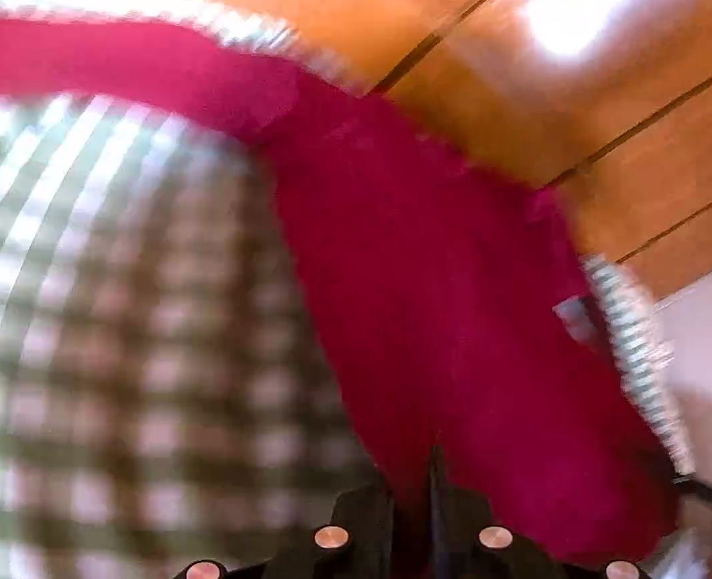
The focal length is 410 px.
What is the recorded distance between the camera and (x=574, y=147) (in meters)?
0.658

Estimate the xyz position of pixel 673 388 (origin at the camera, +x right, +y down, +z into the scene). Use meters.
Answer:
(1.006, 0.277, 1.002)

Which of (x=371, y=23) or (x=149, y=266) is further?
(x=371, y=23)

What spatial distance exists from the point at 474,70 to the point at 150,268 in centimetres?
56.0

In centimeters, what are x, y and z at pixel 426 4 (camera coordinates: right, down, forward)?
(8.1, -39.9, 46.4)

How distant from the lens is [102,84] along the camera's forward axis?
0.210m

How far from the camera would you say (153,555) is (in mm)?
109

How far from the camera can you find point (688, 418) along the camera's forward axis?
3.039ft

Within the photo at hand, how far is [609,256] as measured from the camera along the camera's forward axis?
0.915 metres

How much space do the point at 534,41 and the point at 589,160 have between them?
0.944 feet

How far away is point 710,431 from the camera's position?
850 millimetres

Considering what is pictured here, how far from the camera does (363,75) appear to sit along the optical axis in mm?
555

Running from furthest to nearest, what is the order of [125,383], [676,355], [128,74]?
[676,355] → [128,74] → [125,383]

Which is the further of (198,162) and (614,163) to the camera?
(614,163)

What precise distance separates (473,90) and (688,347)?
3.555 ft

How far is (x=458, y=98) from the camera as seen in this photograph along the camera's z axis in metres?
0.591

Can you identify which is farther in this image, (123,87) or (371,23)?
(371,23)

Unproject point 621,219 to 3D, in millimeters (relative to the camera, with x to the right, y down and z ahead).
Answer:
(602, -186, 806)

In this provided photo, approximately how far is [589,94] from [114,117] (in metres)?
0.679

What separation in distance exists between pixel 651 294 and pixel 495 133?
0.859m

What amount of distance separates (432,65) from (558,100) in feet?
0.737

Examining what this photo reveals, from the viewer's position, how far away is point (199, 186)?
222mm

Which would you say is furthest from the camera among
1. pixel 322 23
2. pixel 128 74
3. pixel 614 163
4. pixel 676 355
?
pixel 676 355
